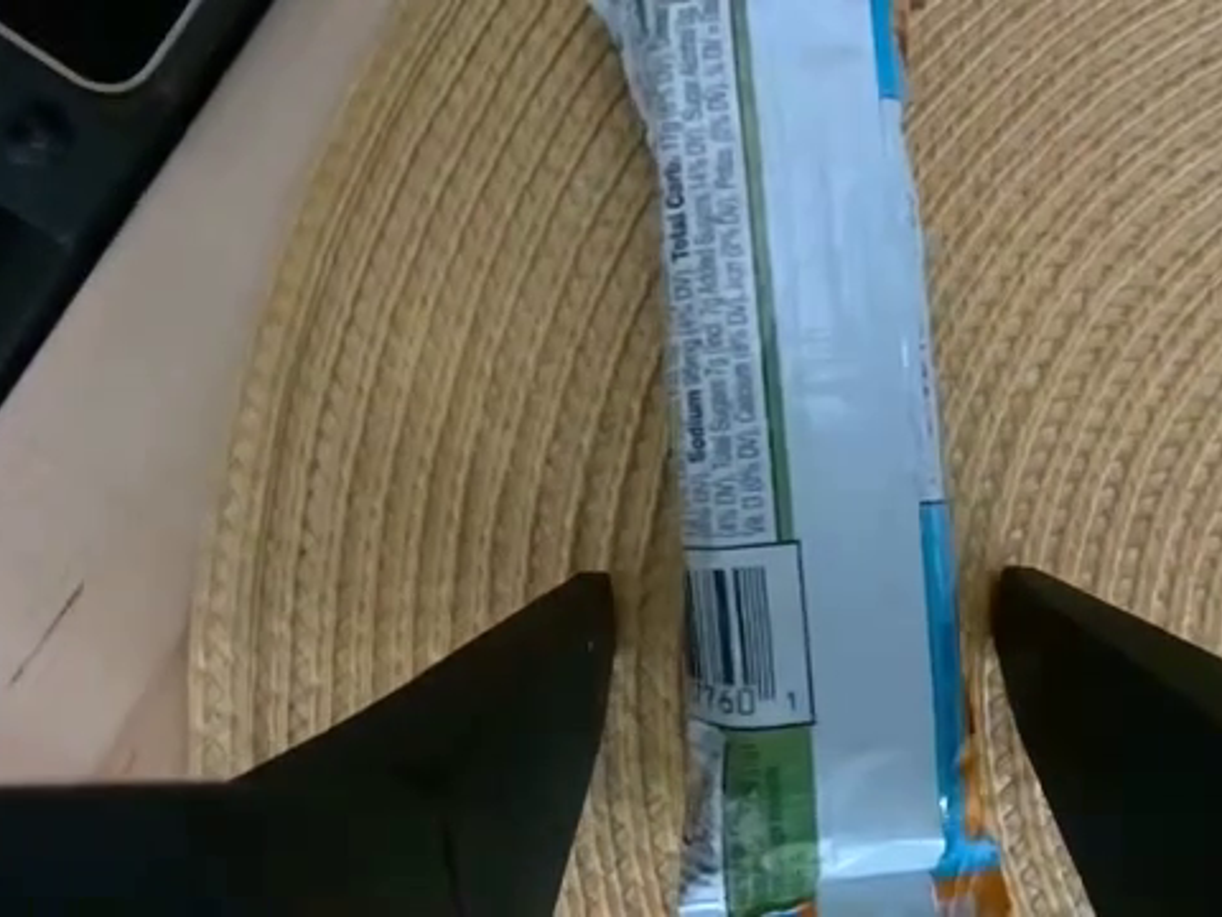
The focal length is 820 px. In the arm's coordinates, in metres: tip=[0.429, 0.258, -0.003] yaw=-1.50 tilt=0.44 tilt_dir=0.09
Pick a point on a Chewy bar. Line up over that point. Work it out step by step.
Chewy bar: at (826, 696)
Spot straight below the gripper: (801, 600)
Offset right in the picture ≈ 0.000 m
Offset up in the picture ≈ -0.008 m
Picture right, in the arm's axes = (cos(yaw), sin(yaw)) = (cos(-1.50), sin(-1.50)) = (0.071, -0.997)
Picture up, in the arm's axes = (-sin(yaw), cos(yaw)) = (0.997, 0.071)
Move = offset right × picture right + offset up × picture up = 0.000 × (0.071, -0.997) + (-0.008) × (0.997, 0.071) = (-0.008, -0.001) m
Goal = tip + move = (0.429, 0.258) + (-0.008, -0.001) = (0.421, 0.257) m
Length of the move = √((-0.008)² + (-0.001)²) = 0.008 m
Lined up before the move (within 0.02 m)? 0.008 < 0.02, so yes
